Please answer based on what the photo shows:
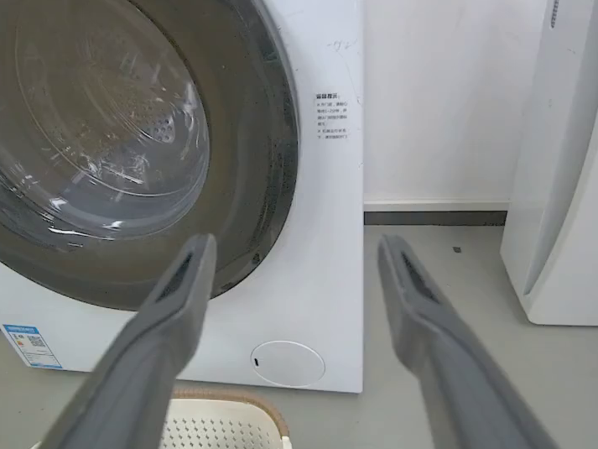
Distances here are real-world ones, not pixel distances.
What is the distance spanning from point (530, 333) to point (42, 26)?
2.808 ft

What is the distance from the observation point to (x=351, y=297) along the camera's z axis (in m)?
0.53

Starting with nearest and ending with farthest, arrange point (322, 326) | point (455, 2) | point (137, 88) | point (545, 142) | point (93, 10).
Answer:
point (93, 10)
point (137, 88)
point (322, 326)
point (545, 142)
point (455, 2)

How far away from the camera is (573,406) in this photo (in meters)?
0.62

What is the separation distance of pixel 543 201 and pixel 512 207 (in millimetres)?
146

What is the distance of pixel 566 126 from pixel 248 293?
0.50 metres

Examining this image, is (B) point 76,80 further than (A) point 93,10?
Yes

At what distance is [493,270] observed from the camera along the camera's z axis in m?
0.89

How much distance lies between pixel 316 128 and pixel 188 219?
187 millimetres

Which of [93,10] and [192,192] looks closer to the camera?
[93,10]

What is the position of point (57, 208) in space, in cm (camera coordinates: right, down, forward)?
(-32.2, -2.2, 53.9)

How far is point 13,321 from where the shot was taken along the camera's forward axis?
0.67m

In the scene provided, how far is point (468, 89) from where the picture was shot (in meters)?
0.85

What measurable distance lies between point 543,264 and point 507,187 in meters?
0.30

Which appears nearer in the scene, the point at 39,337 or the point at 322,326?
the point at 322,326

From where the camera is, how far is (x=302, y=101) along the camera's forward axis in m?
0.40

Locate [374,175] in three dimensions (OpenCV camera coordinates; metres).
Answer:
(0.180, -0.117, 0.988)

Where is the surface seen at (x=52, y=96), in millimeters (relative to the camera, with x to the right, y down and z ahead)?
(-291, -152, 475)

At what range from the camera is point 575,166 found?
0.59m

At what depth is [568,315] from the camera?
2.368 feet

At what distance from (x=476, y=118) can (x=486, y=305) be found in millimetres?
389

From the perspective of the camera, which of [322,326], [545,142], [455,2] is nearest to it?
[322,326]

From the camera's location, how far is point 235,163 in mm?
413
